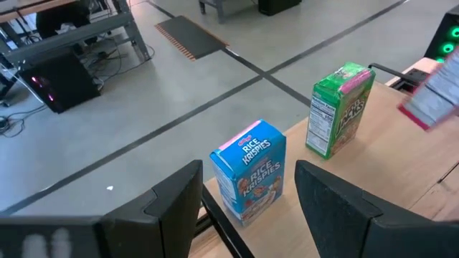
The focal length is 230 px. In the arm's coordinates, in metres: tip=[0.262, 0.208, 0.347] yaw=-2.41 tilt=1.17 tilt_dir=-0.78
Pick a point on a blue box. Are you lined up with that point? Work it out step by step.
Blue box: pixel (249, 172)
Going straight down, the gripper lands: below the image
Error right in the image ≈ -0.005 m
Error up in the image ≈ 0.072 m
Image right, in the arm's axes = (cos(yaw), sin(yaw)) = (cos(-2.41), sin(-2.41)) = (-0.744, -0.668)
Image up, in the arm's axes = (-sin(yaw), cos(yaw)) = (0.668, -0.744)
Move = error right · image right + error up · image up = -0.005 · (-0.744, -0.668) + 0.072 · (0.668, -0.744) = (0.052, -0.050) m
Target = tip + move = (0.262, 0.208) + (0.052, -0.050) = (0.314, 0.158) m
Distance to move = √(0.052² + (-0.050)²) = 0.072 m
Lined up (within 0.02 m)? 0.072 ≥ 0.02, so no
